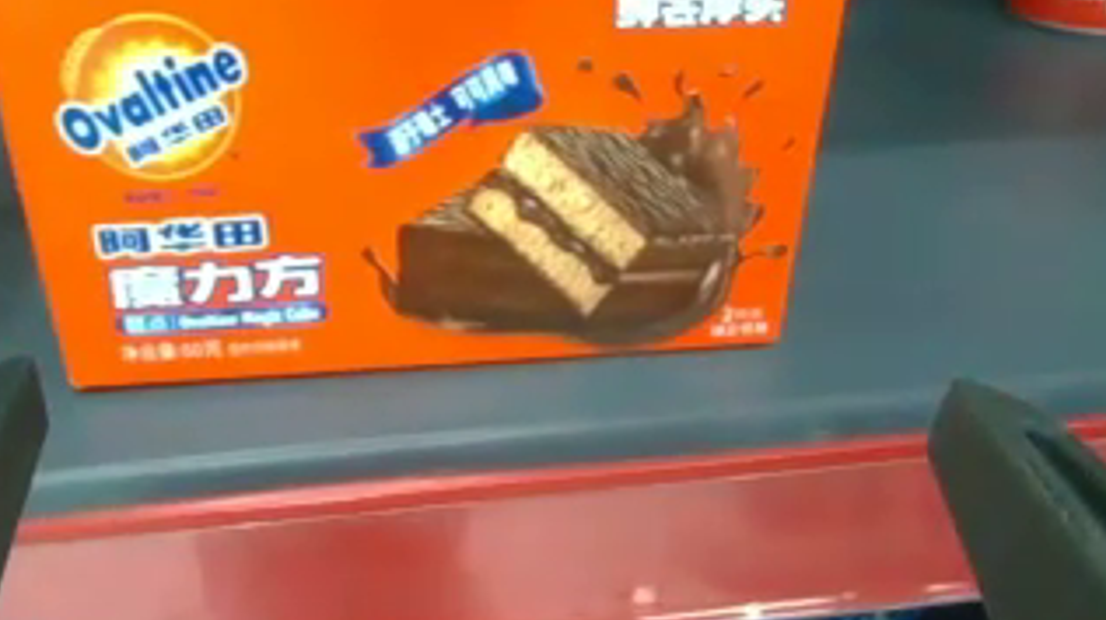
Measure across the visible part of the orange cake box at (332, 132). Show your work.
True size ≈ 17.5 cm
Endpoints: (11, 153), (825, 101)
Size in pixels = √((825 − 11)² + (153 − 101)²) = 816 px
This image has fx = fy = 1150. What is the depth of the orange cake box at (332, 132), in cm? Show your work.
Depth = focal length × true size ÷ size in pixels = 1150 × 17.5 ÷ 816 = 24.7 cm
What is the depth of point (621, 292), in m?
0.270
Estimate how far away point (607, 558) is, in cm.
25.6
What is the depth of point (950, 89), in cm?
40.2
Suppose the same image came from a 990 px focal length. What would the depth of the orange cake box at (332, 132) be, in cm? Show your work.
Depth = focal length × true size ÷ size in pixels = 990 × 17.5 ÷ 816 = 21.2 cm
